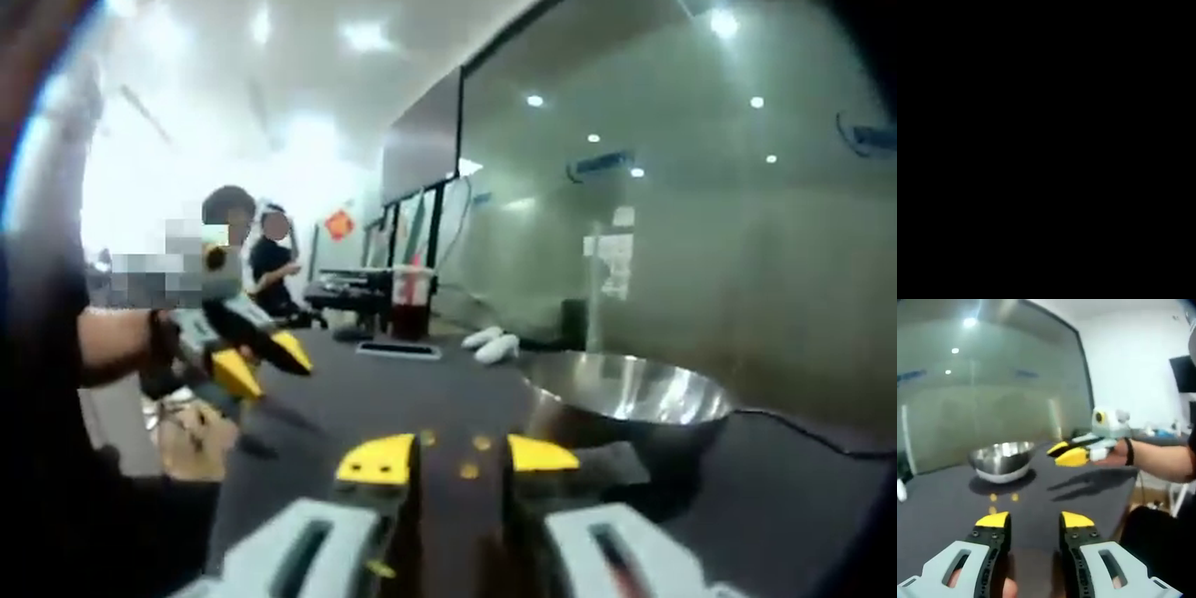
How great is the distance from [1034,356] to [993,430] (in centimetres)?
68.1

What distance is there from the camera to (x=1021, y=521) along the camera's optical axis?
0.19m

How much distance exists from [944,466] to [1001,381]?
60.2 cm

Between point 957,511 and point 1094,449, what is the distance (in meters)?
0.30

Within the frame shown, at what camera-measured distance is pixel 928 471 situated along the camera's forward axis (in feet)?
1.52

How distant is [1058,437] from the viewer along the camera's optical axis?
111.7cm

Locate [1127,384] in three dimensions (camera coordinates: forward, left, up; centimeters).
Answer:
(113.4, -91.8, 70.9)

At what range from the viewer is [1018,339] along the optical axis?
74.1 centimetres

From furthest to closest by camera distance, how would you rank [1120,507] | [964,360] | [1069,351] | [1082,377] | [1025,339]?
1. [1082,377]
2. [1069,351]
3. [1025,339]
4. [964,360]
5. [1120,507]

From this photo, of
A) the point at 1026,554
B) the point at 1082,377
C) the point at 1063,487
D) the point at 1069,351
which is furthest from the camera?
the point at 1082,377

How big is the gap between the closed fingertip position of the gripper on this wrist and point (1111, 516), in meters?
0.15

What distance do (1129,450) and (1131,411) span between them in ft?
4.16

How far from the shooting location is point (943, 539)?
0.401ft

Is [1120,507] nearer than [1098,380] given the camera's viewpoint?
Yes

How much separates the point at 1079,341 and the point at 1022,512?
1.97 meters

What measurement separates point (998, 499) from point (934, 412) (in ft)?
1.92

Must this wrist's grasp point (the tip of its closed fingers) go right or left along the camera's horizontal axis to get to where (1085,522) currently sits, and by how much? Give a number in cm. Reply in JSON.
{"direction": "right", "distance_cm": 4.2}

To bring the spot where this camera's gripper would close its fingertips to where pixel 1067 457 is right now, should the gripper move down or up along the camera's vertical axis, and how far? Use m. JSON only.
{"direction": "up", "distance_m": 0.036}

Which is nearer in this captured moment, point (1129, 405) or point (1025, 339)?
point (1025, 339)

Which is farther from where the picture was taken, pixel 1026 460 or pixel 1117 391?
pixel 1117 391

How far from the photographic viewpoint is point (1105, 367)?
124.2cm

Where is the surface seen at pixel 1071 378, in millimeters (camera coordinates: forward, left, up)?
(1195, -267, 702)

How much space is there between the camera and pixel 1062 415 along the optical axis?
1130mm

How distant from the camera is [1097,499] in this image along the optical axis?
0.23 m

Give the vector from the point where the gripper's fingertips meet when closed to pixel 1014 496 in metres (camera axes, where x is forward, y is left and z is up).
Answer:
(0.148, 0.055, -0.053)

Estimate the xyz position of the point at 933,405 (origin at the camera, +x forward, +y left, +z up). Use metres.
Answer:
(0.461, 0.563, 0.222)

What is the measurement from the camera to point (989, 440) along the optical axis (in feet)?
2.35
